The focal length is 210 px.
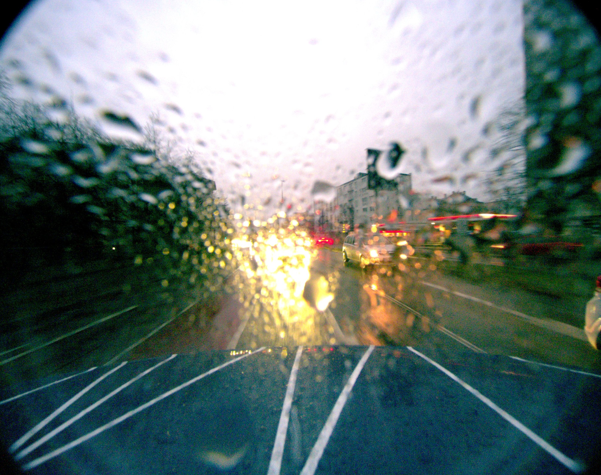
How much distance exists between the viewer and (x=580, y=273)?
2.25m

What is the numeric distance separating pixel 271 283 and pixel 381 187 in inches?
310

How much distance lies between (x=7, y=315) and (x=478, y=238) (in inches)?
1299

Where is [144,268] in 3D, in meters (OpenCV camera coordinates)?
(-9.37, 1.73, 12.60)

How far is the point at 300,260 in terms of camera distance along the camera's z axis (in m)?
12.3

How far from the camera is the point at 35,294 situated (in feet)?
22.0

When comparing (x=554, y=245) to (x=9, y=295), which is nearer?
(x=9, y=295)

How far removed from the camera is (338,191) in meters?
70.7

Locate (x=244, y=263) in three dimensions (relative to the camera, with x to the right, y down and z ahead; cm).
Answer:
(-392, 162, 1434)

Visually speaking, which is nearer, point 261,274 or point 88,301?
point 88,301

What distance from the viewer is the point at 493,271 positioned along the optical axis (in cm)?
716

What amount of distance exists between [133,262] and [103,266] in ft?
8.21

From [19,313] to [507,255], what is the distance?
75.4 feet

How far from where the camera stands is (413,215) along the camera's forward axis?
11.1 meters

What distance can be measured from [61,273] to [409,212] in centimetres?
1612

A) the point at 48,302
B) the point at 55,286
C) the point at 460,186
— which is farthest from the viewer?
the point at 460,186

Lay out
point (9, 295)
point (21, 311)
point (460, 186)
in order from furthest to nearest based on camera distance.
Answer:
point (460, 186)
point (9, 295)
point (21, 311)

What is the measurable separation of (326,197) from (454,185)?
2732 inches

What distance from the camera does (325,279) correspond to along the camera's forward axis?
820cm

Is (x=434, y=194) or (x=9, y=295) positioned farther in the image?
(x=434, y=194)

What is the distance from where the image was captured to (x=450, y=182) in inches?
405

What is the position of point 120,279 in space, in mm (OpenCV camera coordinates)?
(-8022, 1761, 9327)

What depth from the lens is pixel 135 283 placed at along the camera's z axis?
28.4 feet
